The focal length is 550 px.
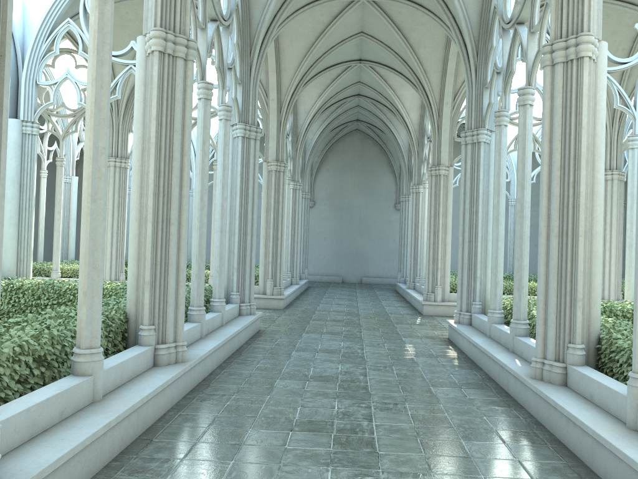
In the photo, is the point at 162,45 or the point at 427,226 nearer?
the point at 162,45

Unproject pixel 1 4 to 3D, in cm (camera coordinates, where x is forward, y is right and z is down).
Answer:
(292, -168, -124)

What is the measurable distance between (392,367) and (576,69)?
461 cm

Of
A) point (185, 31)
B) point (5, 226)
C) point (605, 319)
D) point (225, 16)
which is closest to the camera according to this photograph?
point (185, 31)

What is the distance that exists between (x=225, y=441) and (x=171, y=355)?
166 cm

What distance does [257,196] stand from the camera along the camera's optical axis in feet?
36.0

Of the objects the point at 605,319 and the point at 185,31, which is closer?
the point at 185,31

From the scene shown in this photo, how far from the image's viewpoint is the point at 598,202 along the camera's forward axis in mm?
5978

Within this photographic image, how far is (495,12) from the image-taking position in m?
9.85

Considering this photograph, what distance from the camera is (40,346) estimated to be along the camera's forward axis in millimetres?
4597

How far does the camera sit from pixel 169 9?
6.27 metres

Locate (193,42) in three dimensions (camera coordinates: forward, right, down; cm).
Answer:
(635, -144, -227)

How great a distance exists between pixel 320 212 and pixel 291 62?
13770mm

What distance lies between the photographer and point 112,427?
433 cm

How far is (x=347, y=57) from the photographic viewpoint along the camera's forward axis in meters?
17.0

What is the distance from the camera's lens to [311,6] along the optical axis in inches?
478

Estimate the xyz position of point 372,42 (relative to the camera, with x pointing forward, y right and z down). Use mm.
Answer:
(15504, 1512, -5533)

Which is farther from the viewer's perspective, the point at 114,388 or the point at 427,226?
the point at 427,226

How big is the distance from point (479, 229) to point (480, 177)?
97 centimetres

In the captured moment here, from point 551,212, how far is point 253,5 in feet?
23.6

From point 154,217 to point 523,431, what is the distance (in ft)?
14.4

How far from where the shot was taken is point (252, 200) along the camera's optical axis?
1093cm

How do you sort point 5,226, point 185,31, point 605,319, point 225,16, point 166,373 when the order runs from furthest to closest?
point 5,226 → point 225,16 → point 605,319 → point 185,31 → point 166,373
